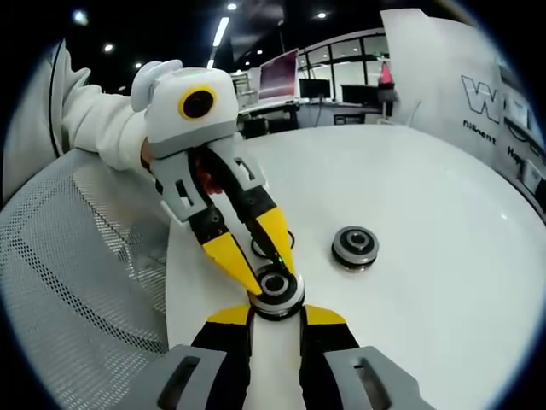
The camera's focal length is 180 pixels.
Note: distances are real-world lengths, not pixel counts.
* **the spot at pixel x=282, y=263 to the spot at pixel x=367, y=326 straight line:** 8.0 cm
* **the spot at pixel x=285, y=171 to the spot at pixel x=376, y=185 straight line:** 16.0 cm
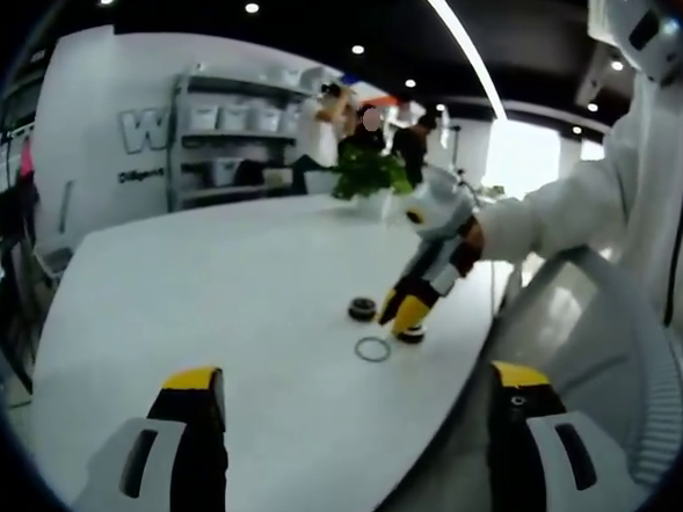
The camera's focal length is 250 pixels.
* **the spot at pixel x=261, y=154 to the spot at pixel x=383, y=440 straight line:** 297.8 cm
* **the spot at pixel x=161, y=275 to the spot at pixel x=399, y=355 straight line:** 47.7 cm
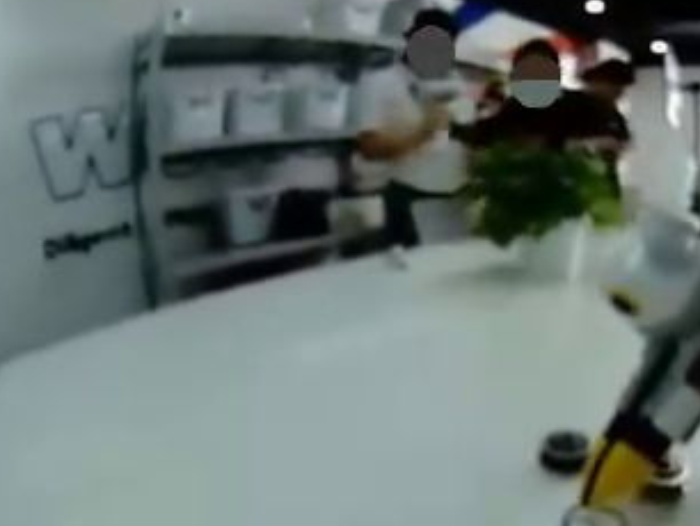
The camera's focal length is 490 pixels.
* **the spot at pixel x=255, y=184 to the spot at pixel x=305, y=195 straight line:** 41.5 cm
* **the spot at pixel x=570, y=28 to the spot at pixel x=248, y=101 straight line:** 323.2 cm
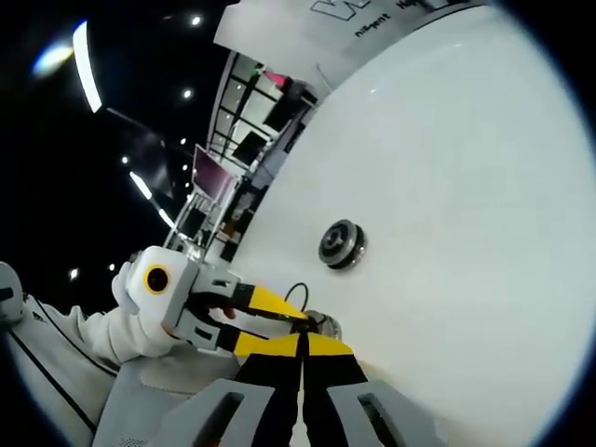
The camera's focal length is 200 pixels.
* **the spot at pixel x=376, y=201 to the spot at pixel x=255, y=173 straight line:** 249.5 cm
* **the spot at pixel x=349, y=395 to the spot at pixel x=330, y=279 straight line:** 12.8 cm
